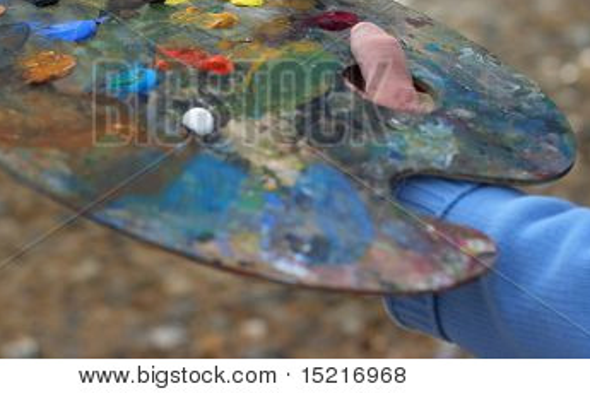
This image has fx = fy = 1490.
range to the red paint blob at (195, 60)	0.814 meters
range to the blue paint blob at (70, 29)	0.820 meters
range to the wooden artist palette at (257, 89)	0.796 meters
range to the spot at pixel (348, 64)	0.833 meters
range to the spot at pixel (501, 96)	0.845 meters
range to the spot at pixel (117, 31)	0.828 meters
